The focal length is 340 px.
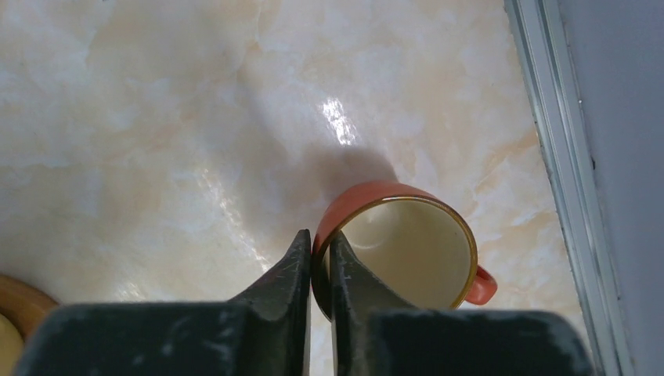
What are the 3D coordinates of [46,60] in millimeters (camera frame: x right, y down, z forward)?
(-119, -54, 139)

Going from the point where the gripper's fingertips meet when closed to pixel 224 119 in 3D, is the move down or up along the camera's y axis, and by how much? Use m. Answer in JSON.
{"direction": "up", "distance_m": 0.053}

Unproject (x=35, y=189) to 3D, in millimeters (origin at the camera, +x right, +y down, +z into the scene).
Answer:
(-135, -1, 152)

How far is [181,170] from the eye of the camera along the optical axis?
160 mm

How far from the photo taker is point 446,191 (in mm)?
185

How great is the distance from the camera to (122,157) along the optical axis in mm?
154

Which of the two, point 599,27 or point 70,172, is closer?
point 70,172

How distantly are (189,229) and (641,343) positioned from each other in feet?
1.222

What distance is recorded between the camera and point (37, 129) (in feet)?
0.476

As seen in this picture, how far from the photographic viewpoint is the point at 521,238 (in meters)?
0.203

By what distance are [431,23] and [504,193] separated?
0.101 meters

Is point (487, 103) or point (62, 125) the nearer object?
point (62, 125)

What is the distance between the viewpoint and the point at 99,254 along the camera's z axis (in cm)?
16.5

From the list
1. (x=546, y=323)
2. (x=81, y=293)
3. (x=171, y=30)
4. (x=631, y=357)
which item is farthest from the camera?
(x=631, y=357)

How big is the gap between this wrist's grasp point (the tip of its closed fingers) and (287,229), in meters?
0.034

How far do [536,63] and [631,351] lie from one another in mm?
290

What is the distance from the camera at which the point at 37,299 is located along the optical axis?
16.2 cm

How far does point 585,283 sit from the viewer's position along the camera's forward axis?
238mm

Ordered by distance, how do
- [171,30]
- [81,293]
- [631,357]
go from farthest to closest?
[631,357] → [81,293] → [171,30]

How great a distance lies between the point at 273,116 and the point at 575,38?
0.176 meters

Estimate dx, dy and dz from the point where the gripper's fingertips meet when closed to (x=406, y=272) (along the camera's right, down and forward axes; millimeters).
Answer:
(40, 20, 15)

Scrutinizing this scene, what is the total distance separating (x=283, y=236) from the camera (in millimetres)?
178

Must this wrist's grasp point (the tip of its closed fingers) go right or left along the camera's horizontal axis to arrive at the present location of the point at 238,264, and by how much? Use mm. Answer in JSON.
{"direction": "left", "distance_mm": 45}

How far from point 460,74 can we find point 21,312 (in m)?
0.242

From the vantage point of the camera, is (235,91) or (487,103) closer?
(235,91)

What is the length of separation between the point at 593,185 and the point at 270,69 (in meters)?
0.235

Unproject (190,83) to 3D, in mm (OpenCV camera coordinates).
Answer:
(-63, -48, 150)
